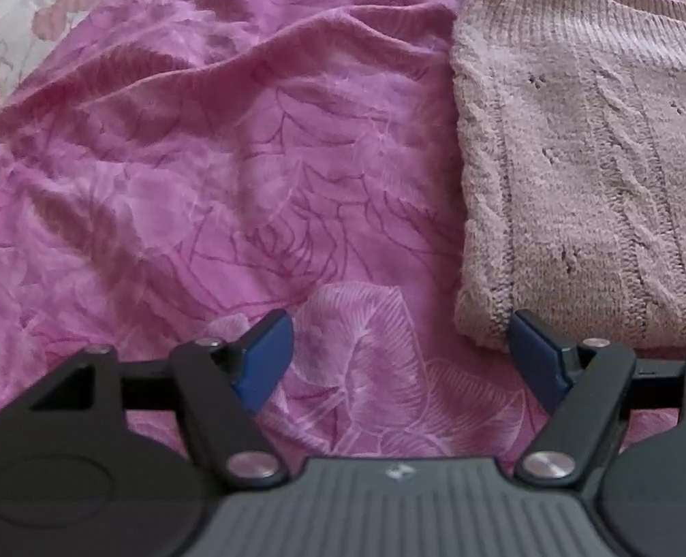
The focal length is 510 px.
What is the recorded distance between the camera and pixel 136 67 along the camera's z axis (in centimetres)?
24.6

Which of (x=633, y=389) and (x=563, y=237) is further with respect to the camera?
(x=563, y=237)

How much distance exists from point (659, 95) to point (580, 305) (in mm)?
131

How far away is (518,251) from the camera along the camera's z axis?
173mm

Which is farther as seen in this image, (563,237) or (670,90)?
(670,90)

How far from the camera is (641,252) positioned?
171mm

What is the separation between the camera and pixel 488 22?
0.766 ft

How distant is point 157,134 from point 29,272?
9.2 centimetres

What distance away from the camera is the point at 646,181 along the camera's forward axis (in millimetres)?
184

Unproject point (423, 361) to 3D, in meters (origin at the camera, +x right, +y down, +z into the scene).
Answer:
(0.026, 0.028, 0.167)

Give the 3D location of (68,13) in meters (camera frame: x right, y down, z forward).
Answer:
(-0.200, -0.174, 0.282)

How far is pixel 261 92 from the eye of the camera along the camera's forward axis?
0.232 meters

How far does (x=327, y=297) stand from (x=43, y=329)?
12.1 cm

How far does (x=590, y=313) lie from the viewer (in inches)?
6.44

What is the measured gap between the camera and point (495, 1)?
239mm

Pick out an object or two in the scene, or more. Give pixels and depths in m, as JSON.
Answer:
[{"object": "bedspread", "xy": [258, 82], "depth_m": 0.233}]

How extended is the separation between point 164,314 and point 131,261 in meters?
0.030

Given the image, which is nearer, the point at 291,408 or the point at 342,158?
the point at 291,408
